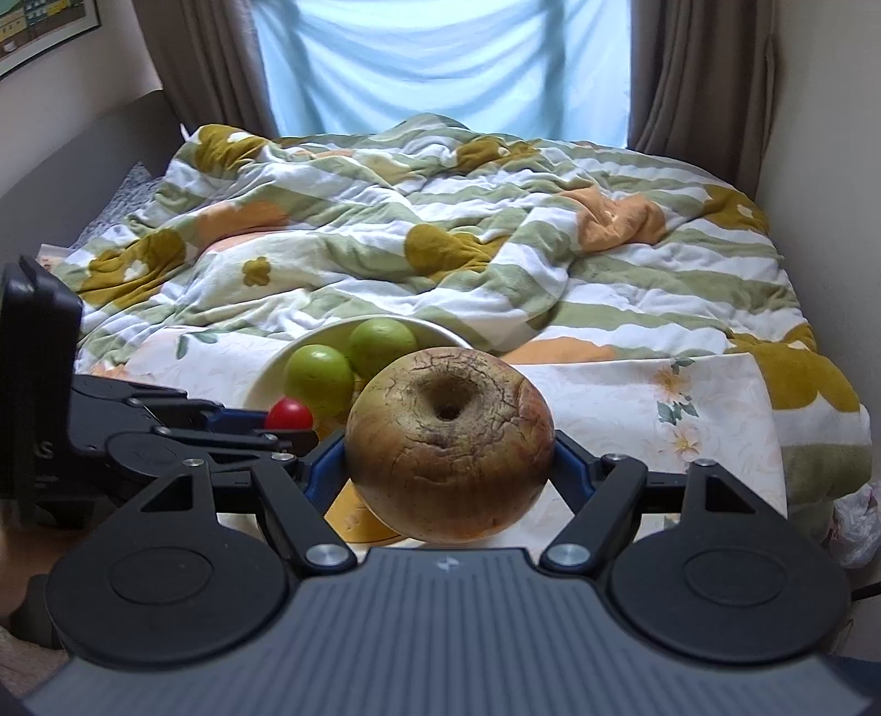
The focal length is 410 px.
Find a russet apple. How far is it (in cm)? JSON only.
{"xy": [449, 440], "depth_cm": 10.8}
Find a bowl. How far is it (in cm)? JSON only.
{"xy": [264, 379], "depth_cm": 29.7}
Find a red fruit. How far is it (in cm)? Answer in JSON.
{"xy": [289, 413], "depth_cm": 22.5}
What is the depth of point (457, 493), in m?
0.103
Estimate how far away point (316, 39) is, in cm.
111.2
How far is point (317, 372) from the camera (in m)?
0.271
